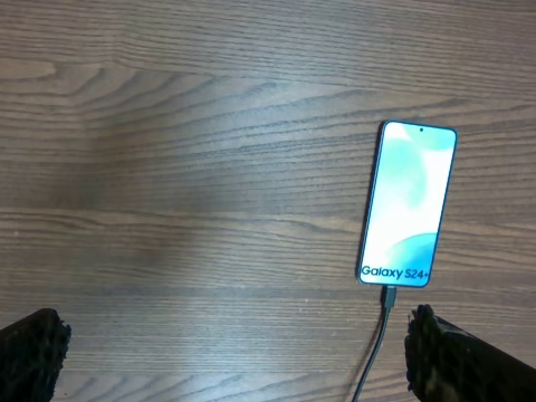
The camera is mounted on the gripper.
Q: Please say whether the phone at (x=417, y=145) lies to the right of the robot's hand.
A: Yes.
Q: The phone at (x=417, y=145): how far in front of the fingers, along the direction the hand points?
A: ~25.5 cm.
